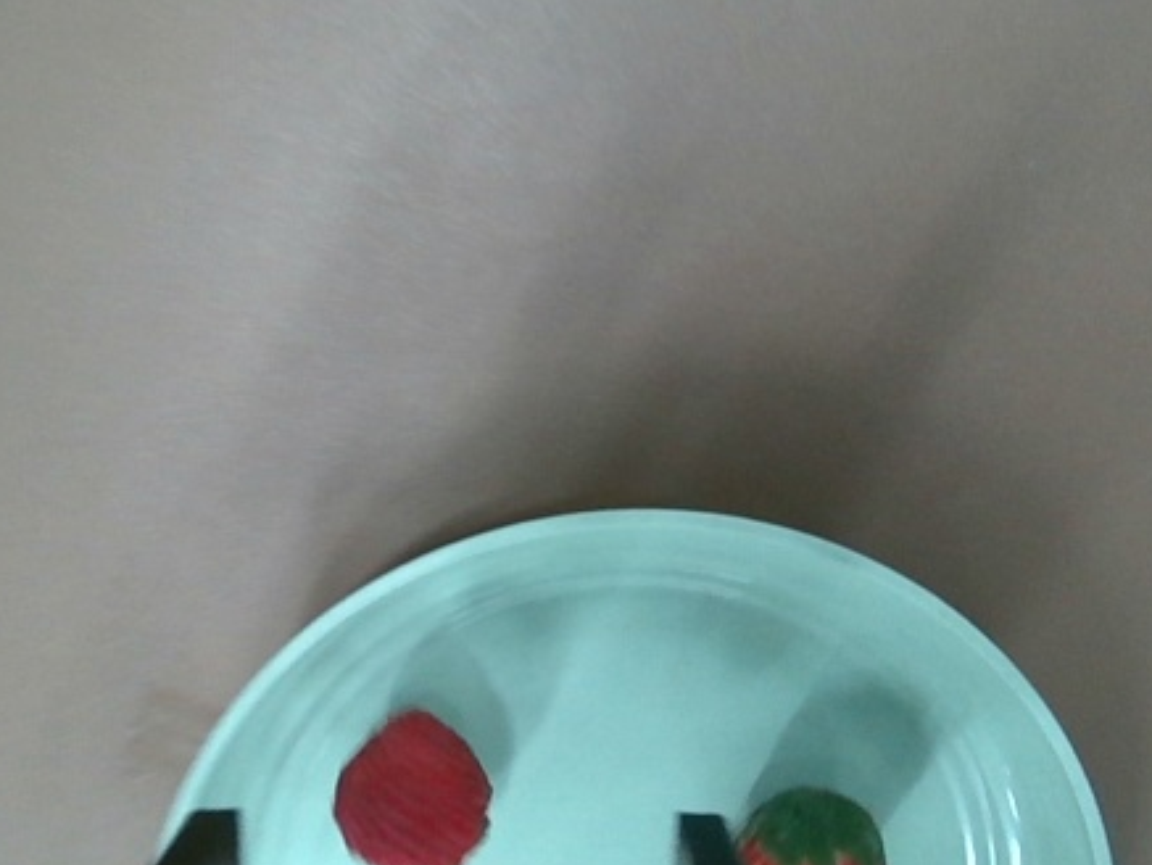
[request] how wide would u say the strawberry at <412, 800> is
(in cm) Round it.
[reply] Somewhere near 3 centimetres.
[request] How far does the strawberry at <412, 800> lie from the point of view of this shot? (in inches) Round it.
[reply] It's about 8 inches away.
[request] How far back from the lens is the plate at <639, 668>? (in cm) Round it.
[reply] That's 22 centimetres.
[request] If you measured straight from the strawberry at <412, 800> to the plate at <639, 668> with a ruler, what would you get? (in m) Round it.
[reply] Looks like 0.05 metres.
